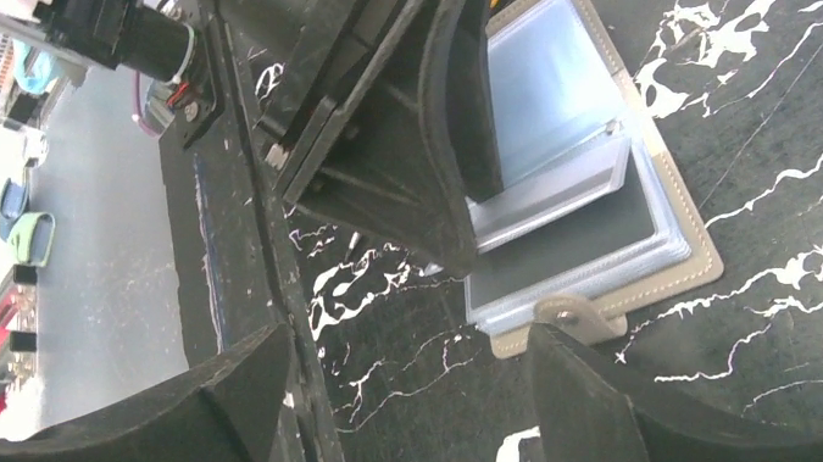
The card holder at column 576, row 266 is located 108 millimetres from the end effector's fingertips.
